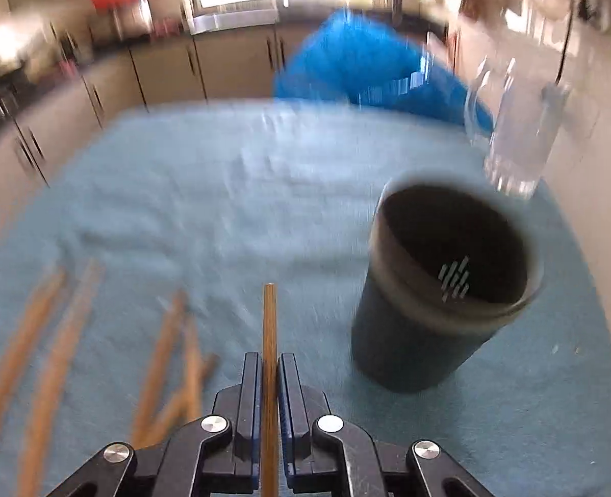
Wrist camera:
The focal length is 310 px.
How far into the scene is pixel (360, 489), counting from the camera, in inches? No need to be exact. 2in
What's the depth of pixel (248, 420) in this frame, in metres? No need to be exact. 0.07m
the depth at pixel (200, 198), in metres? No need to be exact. 0.29m
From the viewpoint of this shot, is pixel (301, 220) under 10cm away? no
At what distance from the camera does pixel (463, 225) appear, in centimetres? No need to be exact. 15cm
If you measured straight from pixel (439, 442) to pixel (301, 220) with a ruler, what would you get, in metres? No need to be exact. 0.20m
